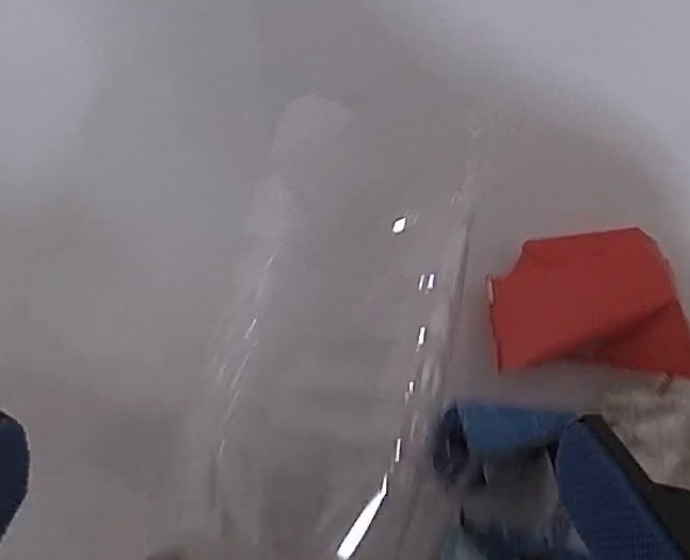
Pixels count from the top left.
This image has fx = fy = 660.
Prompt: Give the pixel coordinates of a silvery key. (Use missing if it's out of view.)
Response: missing

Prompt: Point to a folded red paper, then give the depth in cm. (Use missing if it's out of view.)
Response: (x=591, y=300), 18.0 centimeters

